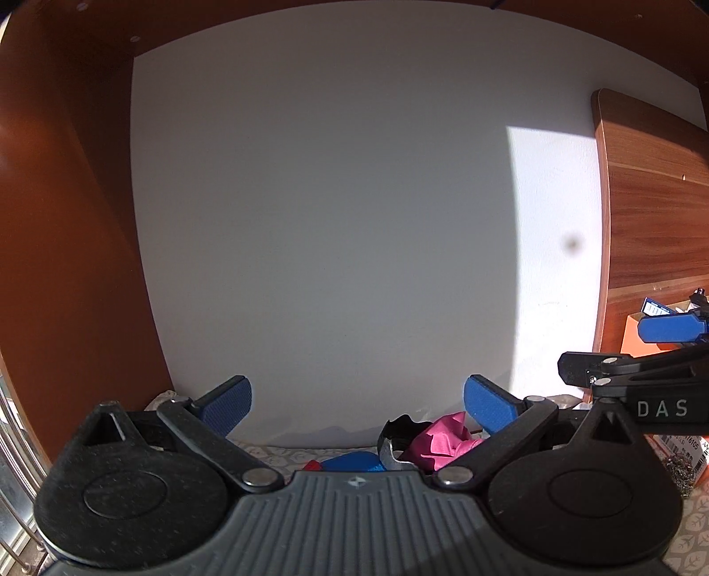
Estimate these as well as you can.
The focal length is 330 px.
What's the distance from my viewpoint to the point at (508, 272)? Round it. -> It's roughly 29 centimeters from the lens.
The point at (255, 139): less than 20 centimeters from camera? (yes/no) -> No.
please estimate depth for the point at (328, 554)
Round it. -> 4 centimeters, roughly.
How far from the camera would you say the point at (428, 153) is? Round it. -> It's about 27 centimeters away.
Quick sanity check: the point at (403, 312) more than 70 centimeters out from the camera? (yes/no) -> No.
